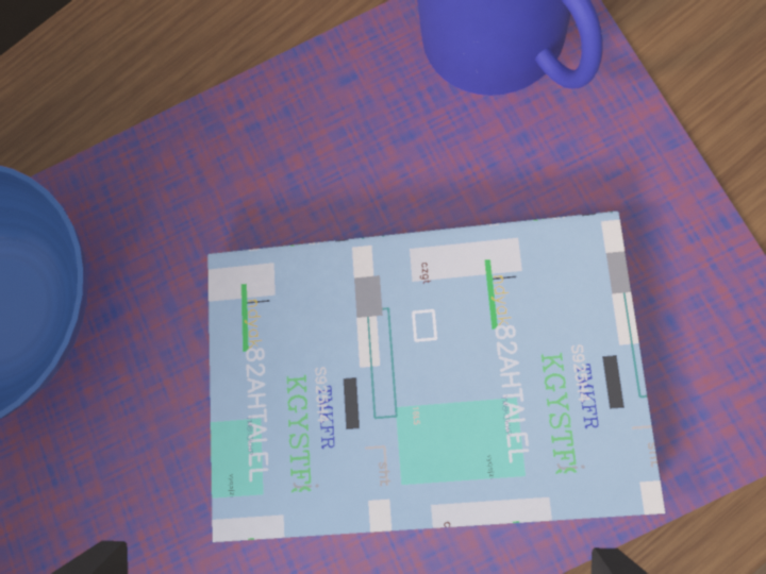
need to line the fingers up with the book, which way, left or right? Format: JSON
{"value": "right"}

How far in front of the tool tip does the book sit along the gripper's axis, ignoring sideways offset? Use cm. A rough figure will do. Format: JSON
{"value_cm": 27}

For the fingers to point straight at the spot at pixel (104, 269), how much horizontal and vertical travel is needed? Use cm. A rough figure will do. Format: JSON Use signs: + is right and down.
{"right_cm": -17, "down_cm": -1}

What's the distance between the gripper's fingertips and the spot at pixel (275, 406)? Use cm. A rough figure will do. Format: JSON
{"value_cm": 29}

